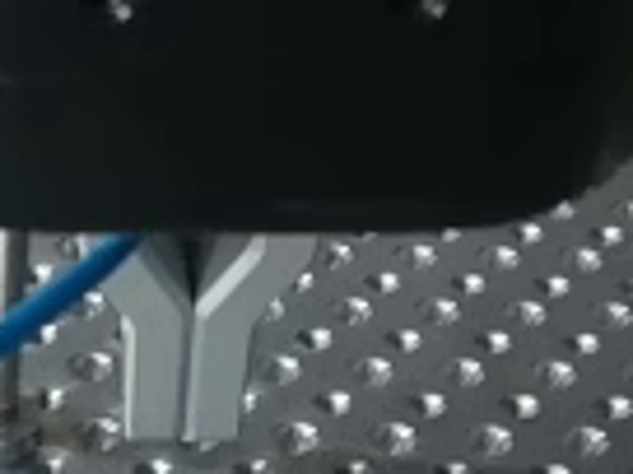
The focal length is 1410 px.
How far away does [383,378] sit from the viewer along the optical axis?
0.306 meters

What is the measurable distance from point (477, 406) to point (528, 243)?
0.207 feet

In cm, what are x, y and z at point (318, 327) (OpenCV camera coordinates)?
(0.1, 2.0, 31.4)

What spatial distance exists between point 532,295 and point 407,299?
3.0 cm

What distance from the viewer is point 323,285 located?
1.070ft

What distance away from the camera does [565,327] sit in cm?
33.0

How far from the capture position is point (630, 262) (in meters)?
0.355

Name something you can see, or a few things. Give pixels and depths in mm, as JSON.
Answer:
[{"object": "post", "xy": [2, 411], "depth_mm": 261}]

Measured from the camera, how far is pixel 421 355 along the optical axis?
1.027 ft

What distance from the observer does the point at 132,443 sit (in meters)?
0.273

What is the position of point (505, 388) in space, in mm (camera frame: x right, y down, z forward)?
(39, 32, 309)

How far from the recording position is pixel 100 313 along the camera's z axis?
0.995 ft

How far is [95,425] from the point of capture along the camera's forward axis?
27.7 centimetres

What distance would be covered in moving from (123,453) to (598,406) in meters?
0.104
